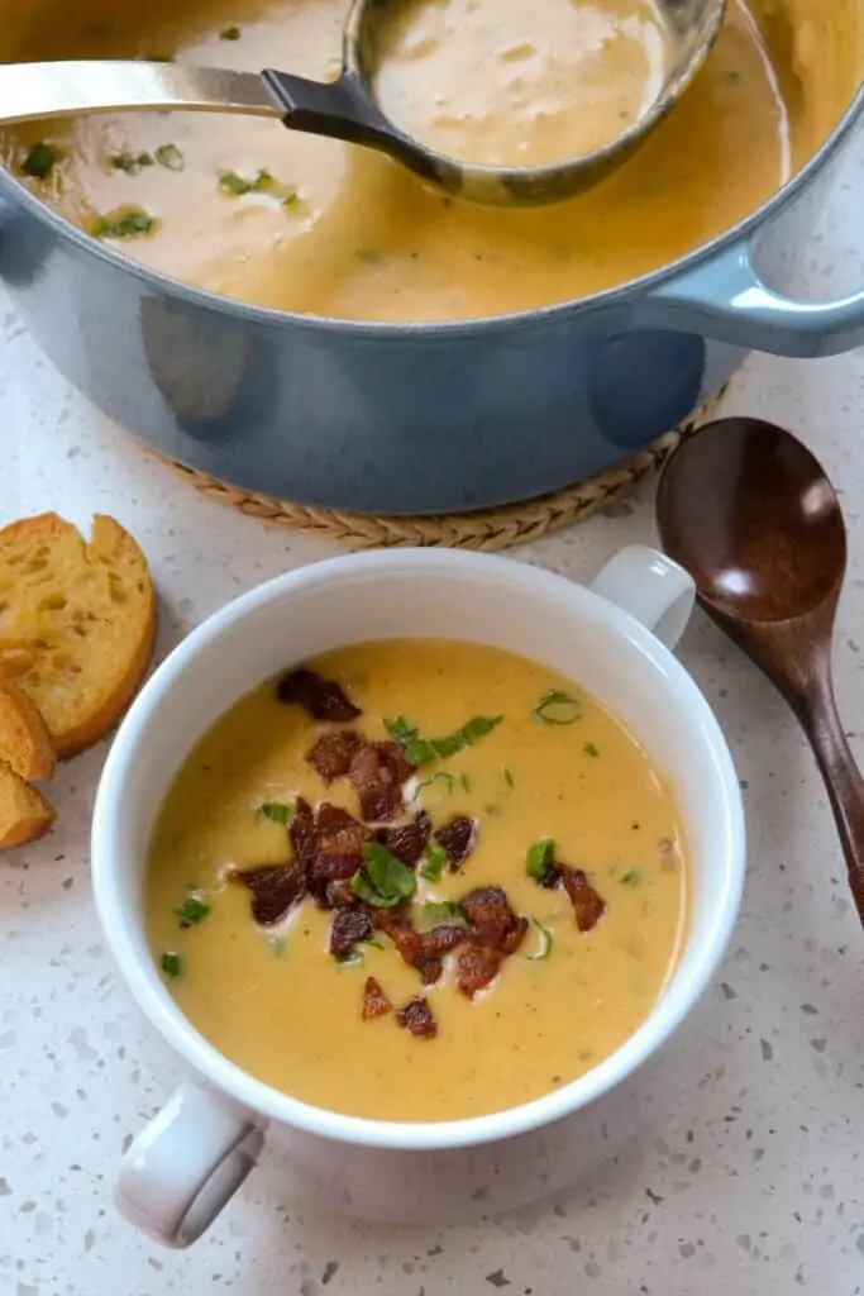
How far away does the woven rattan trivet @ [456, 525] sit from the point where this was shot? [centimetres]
70.6 centimeters.
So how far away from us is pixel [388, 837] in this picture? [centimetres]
61.6 centimeters.
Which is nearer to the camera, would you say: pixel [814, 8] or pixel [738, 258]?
Pixel [738, 258].
